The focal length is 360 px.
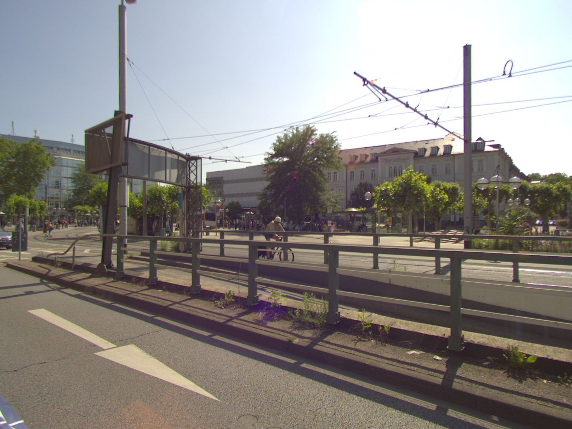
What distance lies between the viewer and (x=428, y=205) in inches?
880

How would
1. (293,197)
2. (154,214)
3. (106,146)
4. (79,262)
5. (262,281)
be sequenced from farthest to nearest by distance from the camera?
(293,197) > (154,214) > (79,262) > (262,281) > (106,146)

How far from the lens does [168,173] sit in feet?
42.5

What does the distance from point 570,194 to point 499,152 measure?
30864mm

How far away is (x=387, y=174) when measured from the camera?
7456 cm

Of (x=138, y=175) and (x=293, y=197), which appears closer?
(x=138, y=175)

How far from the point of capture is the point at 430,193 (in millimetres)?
22275

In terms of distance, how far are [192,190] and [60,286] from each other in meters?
6.30

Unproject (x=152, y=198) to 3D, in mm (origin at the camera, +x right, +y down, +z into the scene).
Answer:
(-11864, -1385, 31390)

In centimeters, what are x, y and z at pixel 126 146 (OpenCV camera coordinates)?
(-393, -164, 867)

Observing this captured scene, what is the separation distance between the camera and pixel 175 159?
41.9ft

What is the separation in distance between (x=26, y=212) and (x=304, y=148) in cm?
3758

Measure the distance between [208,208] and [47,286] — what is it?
27.9 m

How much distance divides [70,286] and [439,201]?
20931 millimetres

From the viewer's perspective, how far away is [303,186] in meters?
50.6

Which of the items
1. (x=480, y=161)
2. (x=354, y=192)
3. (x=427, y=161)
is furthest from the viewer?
(x=354, y=192)

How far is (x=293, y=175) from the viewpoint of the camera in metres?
49.9

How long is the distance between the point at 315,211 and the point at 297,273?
39411 mm

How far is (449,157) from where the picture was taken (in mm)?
69289

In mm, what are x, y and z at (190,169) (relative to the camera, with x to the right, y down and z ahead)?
(-3935, -1805, 14613)

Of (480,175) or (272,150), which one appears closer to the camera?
(272,150)

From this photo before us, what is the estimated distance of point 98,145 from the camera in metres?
9.48
